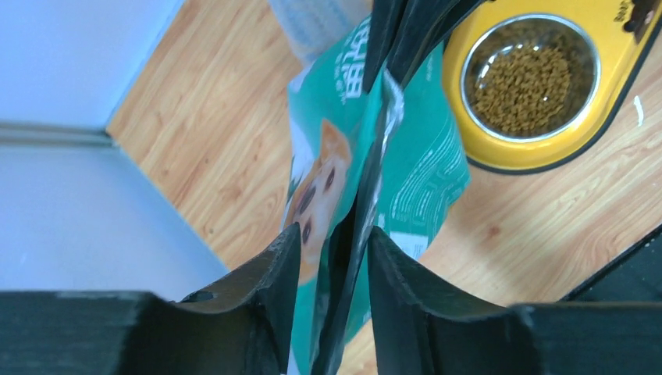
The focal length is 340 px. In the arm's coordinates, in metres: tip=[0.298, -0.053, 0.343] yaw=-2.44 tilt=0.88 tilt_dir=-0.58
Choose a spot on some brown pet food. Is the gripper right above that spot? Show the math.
Brown pet food: pixel (520, 93)
Spot straight below the gripper: (333, 230)
Offset right in the image: about 0.125 m
Offset up in the image: about 0.122 m
Image right, in the arm's axes = (cos(yaw), sin(yaw)) = (cos(-2.44), sin(-2.44)) = (-0.764, -0.645)
Image up, in the arm's axes = (-sin(yaw), cos(yaw)) = (0.645, -0.764)
Move = offset right * image right + offset up * image up = 0.125 * (-0.764, -0.645) + 0.122 * (0.645, -0.764) = (-0.017, -0.174) m
Target = tip + move = (0.298, -0.053) + (-0.017, -0.174) = (0.281, -0.227) m
Distance to move = sqrt((-0.017)^2 + (-0.174)^2) = 0.175 m
Lined up (within 0.02 m)? 0.175 >= 0.02, so no
